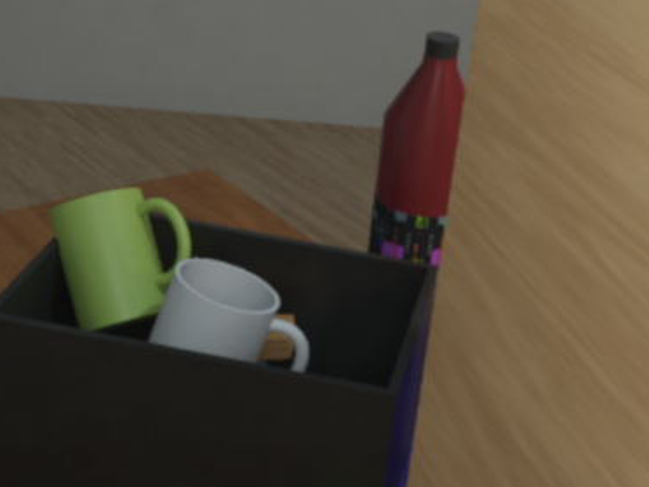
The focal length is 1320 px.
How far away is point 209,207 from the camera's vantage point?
4.990ft

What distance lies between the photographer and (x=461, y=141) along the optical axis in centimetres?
74.0

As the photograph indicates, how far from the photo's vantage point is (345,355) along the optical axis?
1.12 meters

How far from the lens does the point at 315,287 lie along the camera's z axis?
3.614ft

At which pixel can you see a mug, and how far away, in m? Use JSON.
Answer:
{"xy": [115, 256], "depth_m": 1.034}

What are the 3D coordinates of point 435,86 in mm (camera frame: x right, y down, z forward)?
(98, -139, 1154)

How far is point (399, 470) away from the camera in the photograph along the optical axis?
1055mm

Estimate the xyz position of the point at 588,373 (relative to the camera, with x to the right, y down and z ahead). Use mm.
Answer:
(126, 62, 622)

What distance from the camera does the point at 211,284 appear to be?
1.03 meters

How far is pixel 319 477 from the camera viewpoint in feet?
3.10

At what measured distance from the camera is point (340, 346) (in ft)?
3.68
